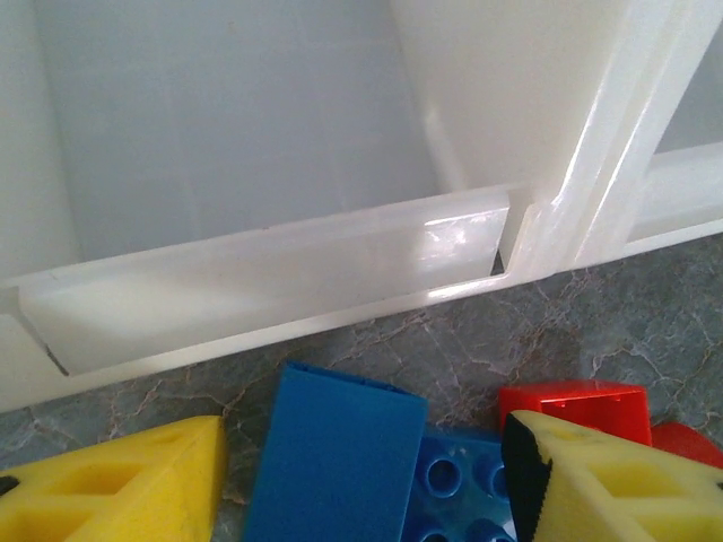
> Give the depth of the blue brick at [333, 453] relative to the camera. Give it in millimetres.
90 millimetres.
> Which is nearer to the camera, would you say: the point at [88, 474] or the point at [114, 408]?
The point at [88, 474].
> I'd like to know how much farther the point at [598, 259] is than the point at [35, 489] from where the camera is. Give it in millimetres.
43 millimetres.
> need distance the blue brick at [333, 453] to the point at [114, 408]
Give it in millimetres.
60 millimetres.
> I'm trying to figure out if the point at [468, 510] or the point at [359, 332] is closer to the camera. Which?
The point at [468, 510].
